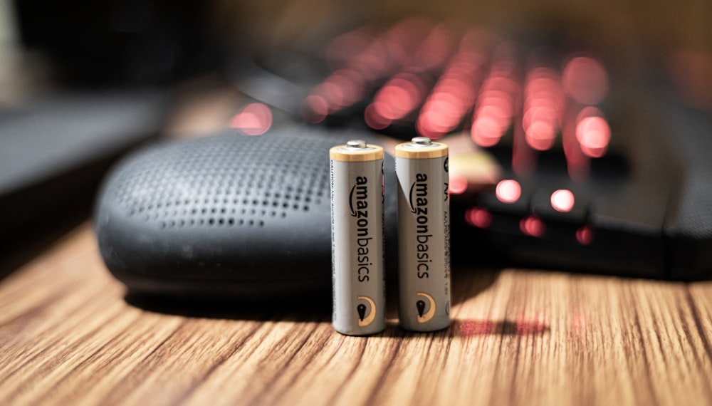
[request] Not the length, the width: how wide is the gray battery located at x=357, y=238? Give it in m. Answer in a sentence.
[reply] The real-world width of the gray battery located at x=357, y=238 is close to 0.013 meters.
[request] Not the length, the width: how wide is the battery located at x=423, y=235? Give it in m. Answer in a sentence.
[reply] The real-world width of the battery located at x=423, y=235 is close to 0.013 meters.
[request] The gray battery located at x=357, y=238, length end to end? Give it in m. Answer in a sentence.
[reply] Measured along its longest side, the gray battery located at x=357, y=238 is about 0.050 meters.
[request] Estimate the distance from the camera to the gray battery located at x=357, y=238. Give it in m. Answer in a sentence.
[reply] From the lens, the gray battery located at x=357, y=238 is about 0.280 meters away.
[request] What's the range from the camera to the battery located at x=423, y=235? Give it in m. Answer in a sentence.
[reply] In camera coordinates, the battery located at x=423, y=235 has a depth of 0.284 meters.
